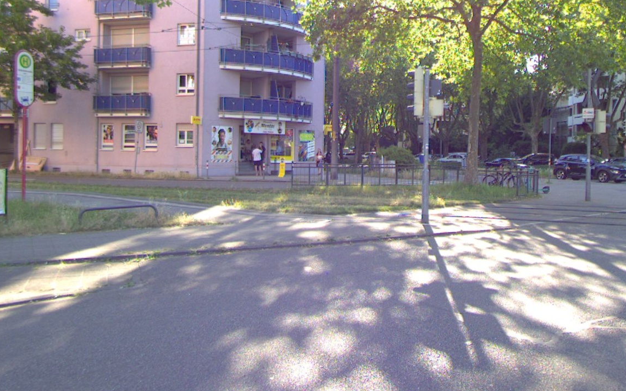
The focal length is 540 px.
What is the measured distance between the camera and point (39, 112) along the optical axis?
3430 centimetres

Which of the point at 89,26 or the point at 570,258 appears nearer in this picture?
the point at 570,258

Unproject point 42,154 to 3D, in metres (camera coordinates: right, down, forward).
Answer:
(-16.66, -2.53, 34.31)

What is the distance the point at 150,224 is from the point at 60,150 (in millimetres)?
25786

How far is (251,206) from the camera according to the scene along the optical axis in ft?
48.3

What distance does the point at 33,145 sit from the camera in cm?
3467

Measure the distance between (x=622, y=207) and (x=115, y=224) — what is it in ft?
44.7

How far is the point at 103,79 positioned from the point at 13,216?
77.6 ft

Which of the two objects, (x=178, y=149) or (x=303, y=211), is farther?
(x=178, y=149)

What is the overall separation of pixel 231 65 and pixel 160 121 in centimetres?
513

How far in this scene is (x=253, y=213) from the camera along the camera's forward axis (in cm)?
1355

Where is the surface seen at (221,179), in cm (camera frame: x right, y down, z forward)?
(-430, -73, 2600)

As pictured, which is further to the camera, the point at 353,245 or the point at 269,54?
the point at 269,54

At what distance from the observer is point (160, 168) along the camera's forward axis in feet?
95.9

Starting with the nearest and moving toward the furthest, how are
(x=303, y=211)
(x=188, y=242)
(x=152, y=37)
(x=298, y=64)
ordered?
1. (x=188, y=242)
2. (x=303, y=211)
3. (x=152, y=37)
4. (x=298, y=64)

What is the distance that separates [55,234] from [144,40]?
2446 cm

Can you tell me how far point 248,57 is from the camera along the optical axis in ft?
104

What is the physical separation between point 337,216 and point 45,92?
2405 cm

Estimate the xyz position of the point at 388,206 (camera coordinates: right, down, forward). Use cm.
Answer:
(210, 28, 1499)

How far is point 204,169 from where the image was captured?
1125 inches

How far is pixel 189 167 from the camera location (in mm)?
31158

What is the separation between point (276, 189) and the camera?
20.1m

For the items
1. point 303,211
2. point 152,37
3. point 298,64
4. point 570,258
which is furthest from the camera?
point 298,64
